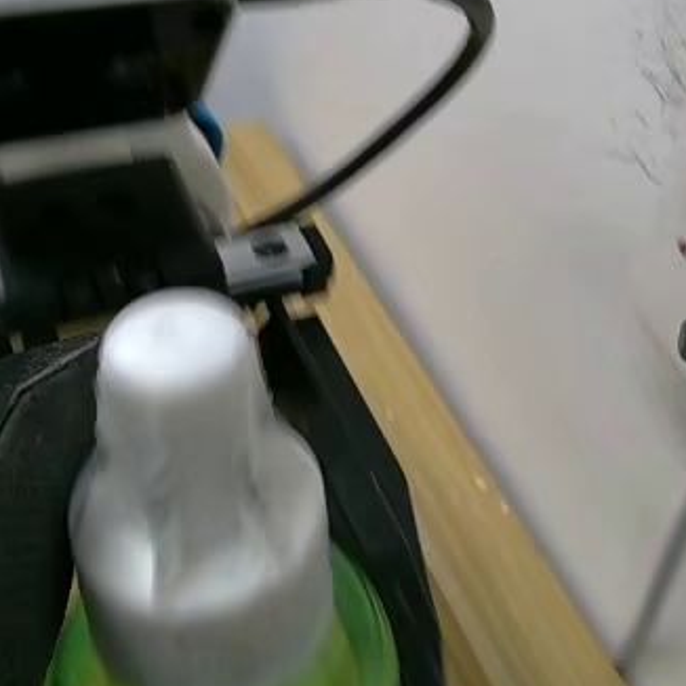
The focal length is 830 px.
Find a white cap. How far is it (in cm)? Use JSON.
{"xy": [198, 516], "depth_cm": 8.2}
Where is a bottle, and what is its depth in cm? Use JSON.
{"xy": [228, 647], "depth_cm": 8.3}
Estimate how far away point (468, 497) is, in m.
0.407
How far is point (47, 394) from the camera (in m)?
0.077
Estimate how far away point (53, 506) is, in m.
0.076
